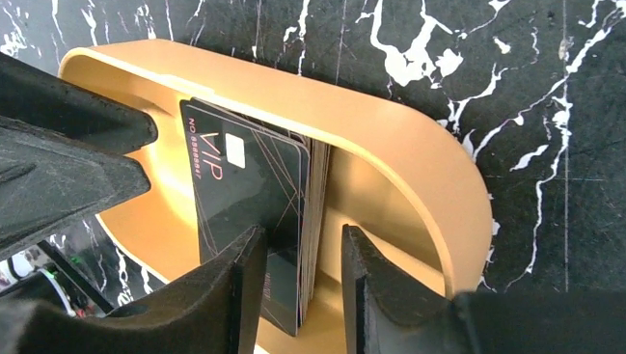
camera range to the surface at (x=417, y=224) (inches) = 5.6
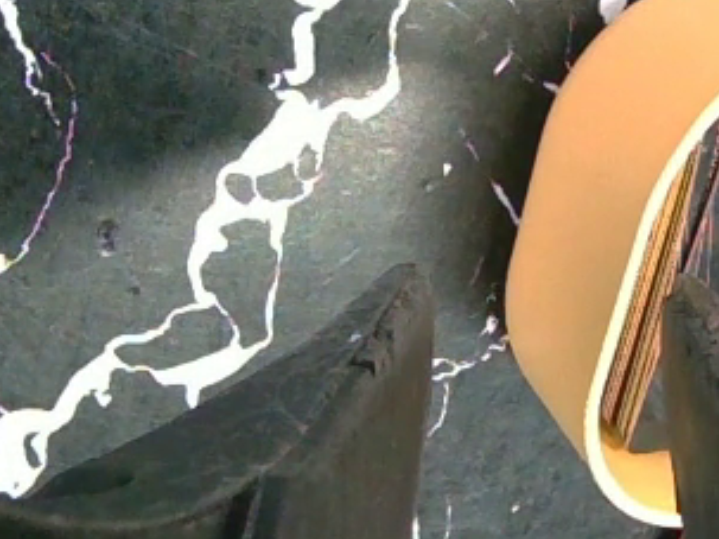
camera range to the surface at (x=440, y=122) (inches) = 7.2
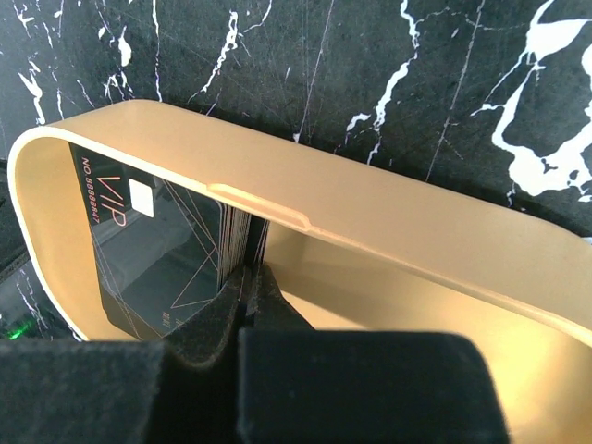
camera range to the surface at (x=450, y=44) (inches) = 3.7
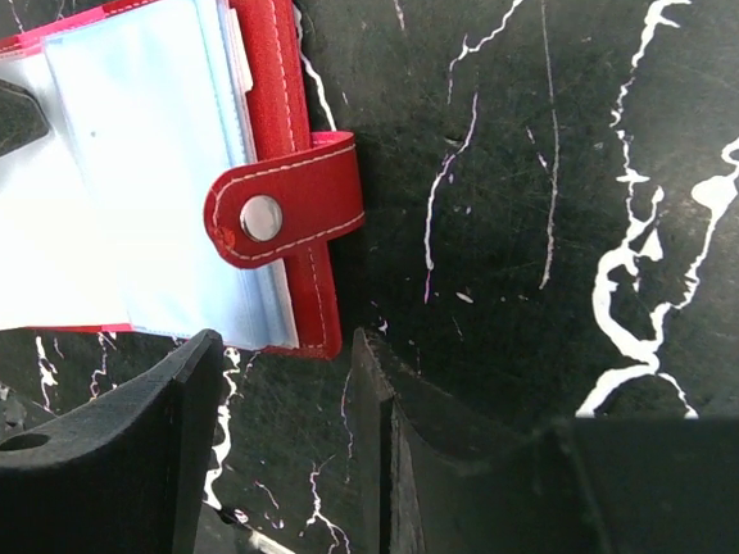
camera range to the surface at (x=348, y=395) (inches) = 6.9
